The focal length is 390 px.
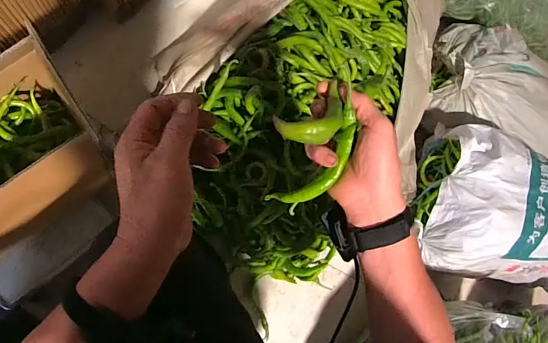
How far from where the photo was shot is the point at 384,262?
0.386 meters

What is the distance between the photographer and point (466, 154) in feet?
2.646

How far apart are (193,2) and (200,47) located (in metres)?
0.183

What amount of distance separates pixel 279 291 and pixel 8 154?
63.7cm

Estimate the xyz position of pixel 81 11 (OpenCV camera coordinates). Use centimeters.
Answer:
(-42.4, -34.6, 72.1)

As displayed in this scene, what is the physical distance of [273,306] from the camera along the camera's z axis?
33.86 inches

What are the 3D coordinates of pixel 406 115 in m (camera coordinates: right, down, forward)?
(0.290, -0.111, 0.797)

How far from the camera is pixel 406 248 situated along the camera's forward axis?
1.252 ft

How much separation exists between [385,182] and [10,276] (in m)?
0.639

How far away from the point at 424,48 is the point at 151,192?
73.5 cm

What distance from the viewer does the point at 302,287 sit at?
34.87 inches

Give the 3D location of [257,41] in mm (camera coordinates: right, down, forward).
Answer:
(-29, -256, 731)

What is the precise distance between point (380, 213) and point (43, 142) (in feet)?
1.518

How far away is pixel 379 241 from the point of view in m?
0.382

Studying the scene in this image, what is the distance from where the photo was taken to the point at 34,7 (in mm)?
542

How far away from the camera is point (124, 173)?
0.881ft

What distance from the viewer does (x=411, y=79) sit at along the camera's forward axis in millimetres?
784
